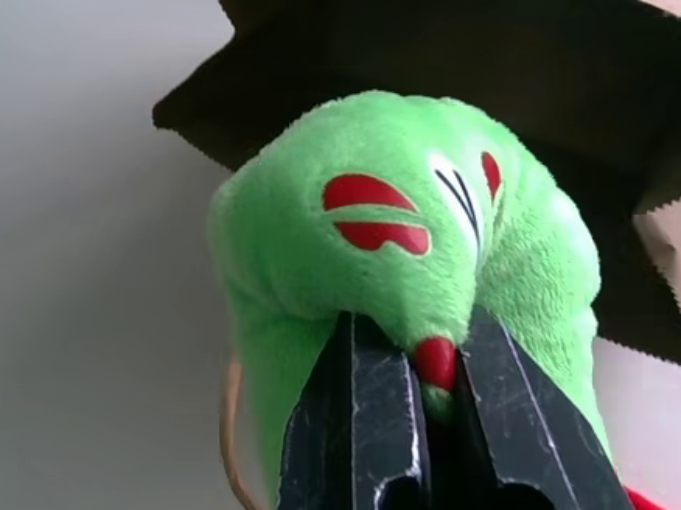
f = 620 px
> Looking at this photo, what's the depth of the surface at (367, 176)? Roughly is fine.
about 9cm
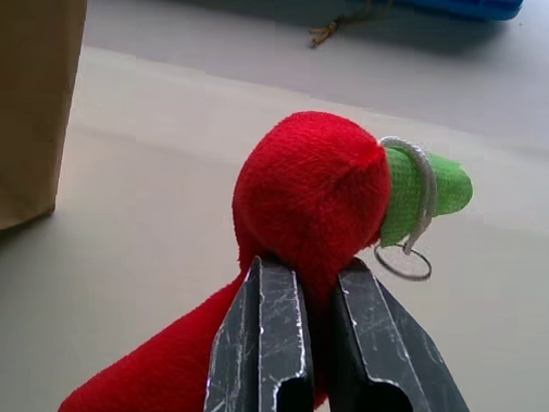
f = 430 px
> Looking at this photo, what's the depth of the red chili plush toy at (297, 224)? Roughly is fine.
about 8cm
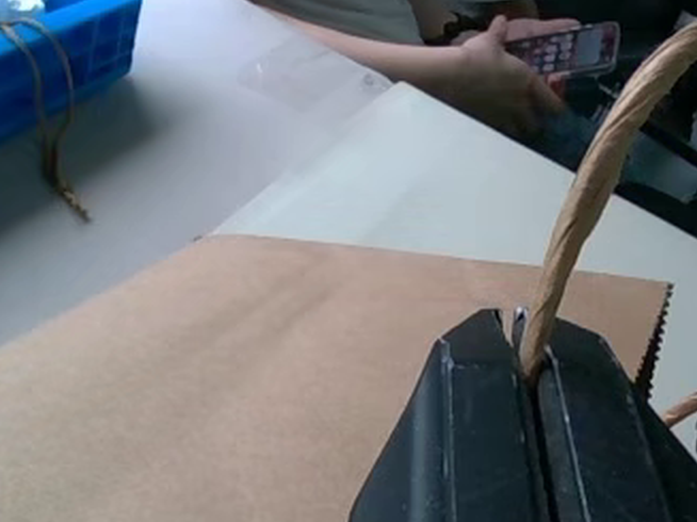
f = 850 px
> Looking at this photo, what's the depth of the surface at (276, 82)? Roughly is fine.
about 59cm
